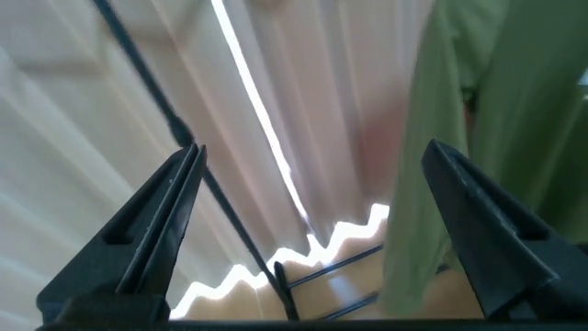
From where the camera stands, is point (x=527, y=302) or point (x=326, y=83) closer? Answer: Point (x=527, y=302), by the look of it.
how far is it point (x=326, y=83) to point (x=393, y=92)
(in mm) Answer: ~232 mm
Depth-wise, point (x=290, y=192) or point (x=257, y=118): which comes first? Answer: It's point (x=257, y=118).
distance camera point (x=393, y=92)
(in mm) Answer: Maybe 886 mm.
